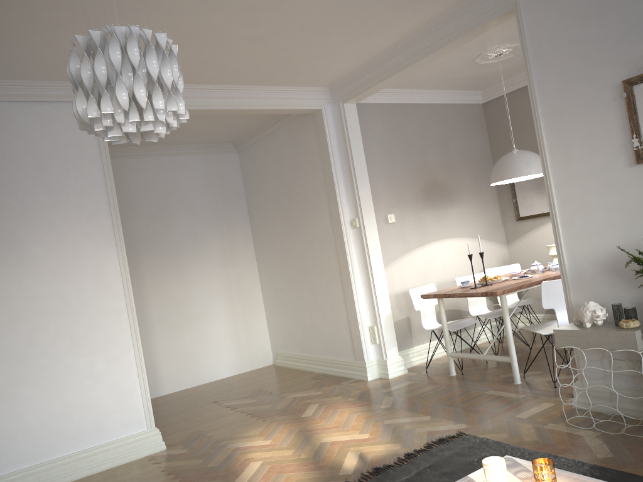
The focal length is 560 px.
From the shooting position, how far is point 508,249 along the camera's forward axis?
649 centimetres

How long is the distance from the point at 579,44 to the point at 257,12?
193 cm

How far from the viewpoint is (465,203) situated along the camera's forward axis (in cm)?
620

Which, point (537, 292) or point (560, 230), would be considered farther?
point (537, 292)

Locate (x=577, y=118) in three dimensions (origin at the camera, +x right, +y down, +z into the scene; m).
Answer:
(1.53, -0.79, 3.33)

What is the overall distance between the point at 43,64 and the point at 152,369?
11.7 ft

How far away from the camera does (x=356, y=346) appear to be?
5363 mm

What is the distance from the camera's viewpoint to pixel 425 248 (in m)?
5.82

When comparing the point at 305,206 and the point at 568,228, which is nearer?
the point at 568,228

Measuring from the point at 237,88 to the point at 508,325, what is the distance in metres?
2.96

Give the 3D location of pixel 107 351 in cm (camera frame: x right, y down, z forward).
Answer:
(-157, 74, 407)

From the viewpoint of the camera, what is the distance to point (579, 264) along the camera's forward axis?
3.45 meters

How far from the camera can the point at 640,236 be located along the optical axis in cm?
312

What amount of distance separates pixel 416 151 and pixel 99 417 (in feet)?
12.8

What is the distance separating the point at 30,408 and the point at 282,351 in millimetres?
3283

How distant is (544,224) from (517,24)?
2962mm

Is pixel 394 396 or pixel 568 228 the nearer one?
pixel 568 228

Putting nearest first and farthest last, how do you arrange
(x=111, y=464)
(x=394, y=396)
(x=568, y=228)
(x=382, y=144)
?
1. (x=568, y=228)
2. (x=111, y=464)
3. (x=394, y=396)
4. (x=382, y=144)

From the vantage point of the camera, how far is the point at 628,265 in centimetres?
320

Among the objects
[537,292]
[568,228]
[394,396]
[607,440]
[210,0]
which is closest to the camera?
[607,440]

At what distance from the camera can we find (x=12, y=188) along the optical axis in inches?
152

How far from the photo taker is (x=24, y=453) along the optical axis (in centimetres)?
374

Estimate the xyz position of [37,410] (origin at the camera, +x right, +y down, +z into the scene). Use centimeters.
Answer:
(-194, 110, 380)
